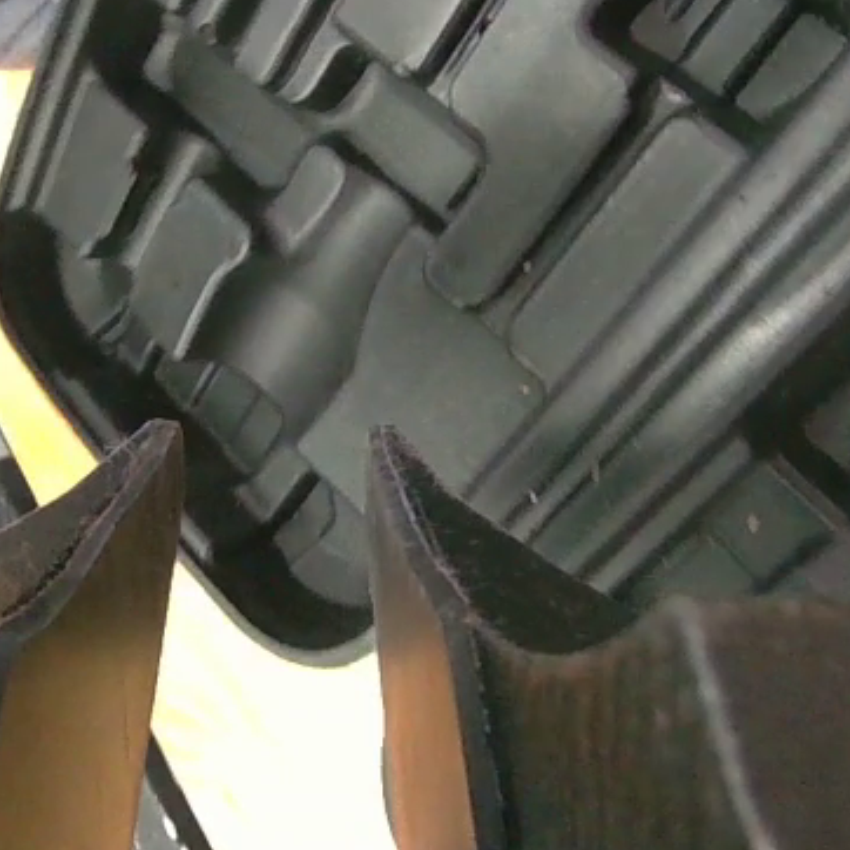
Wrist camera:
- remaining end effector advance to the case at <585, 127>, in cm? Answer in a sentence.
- Looking down the gripper's axis, the fingertips are behind the case at <585, 127> by 3.9 centimetres.
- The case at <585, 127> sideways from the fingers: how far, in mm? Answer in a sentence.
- Relative to the jaws, the side-to-side position of the case at <585, 127> is 51 millimetres right.
